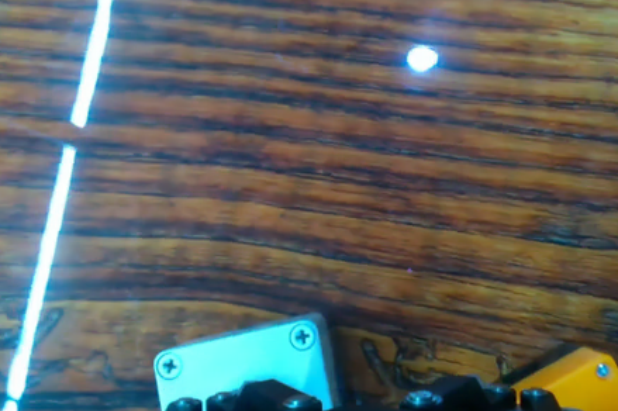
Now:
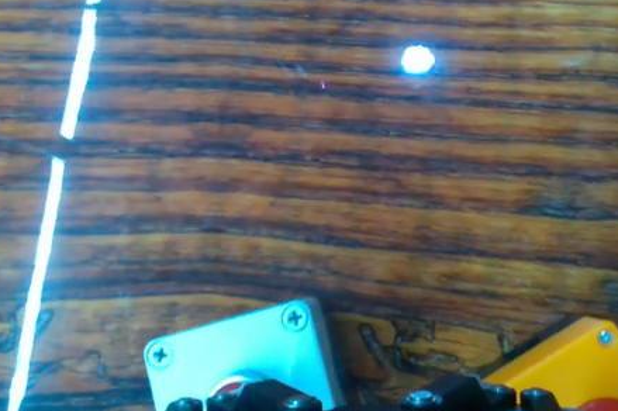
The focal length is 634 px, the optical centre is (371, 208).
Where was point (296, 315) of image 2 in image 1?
[303, 334]
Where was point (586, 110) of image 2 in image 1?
[595, 140]
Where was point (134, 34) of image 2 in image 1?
[154, 39]
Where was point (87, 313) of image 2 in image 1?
[96, 314]
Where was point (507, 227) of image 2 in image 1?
[512, 251]
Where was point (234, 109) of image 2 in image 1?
[250, 119]
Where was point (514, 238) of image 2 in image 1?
[518, 262]
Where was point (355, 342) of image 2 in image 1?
[357, 357]
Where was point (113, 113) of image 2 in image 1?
[130, 116]
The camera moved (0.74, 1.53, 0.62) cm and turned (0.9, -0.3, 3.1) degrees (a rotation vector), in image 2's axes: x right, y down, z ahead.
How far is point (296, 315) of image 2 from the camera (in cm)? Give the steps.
Same point in image 1: (303, 334)
Lens distortion: small
Corrected for the turn = (303, 334) rotated by (-0.9, 0.3, -3.1) degrees = (313, 348)
Parallax in y = 348 - 315 = 33 px
Pixels from centre = 348 - 208 = 140 px
Depth = (focal length * move down - pixels from centre * move ahead) / parallax = (634 * 1.53 - 140 * 0.62) / 33 = (970.02 - 86.8) / 33 = 883.22 / 33 = 26.8 cm
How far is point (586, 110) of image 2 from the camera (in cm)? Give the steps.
Same point in image 1: (595, 140)
Lens distortion: small
Corrected for the turn = (595, 140) rotated by (-0.9, 0.3, -3.1) degrees = (595, 138)
Parallax in y = 138 - 110 = 28 px
Pixels from centre = 138 - 208 = -70 px
Depth = (focal length * move down - pixels from centre * move ahead) / parallax = (634 * 1.53 - (-70) * 0.62) / 28 = (970.02 - (-43.4)) / 28 = 1013.42 / 28 = 36.2 cm
